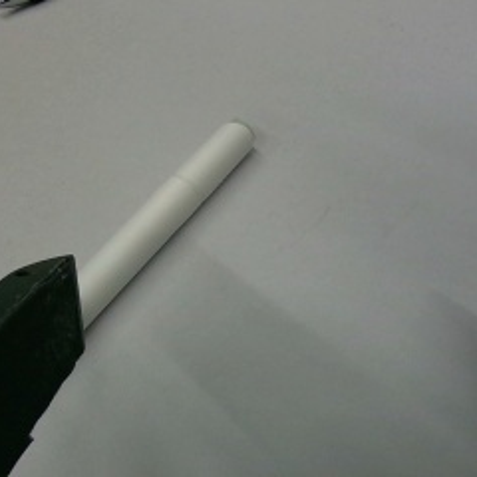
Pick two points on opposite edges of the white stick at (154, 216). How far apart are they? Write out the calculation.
Physical span ~ 1.2 cm
Opposite edges: (144, 207), (172, 233)
Span in the image = sqrt((172 - 144)**2 + (233 - 207)**2) = 38 px
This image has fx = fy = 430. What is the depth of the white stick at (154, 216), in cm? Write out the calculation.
Depth = focal length * physical span / span in the image = 430 * 1.2 / 38 = 13.6 cm
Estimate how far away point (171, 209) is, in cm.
13.6
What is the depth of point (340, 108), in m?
0.151
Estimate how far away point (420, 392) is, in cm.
10.3
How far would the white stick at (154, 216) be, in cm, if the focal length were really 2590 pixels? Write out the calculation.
Depth = focal length * physical span / span in the image = 2590 * 1.2 / 38 = 81.8 cm
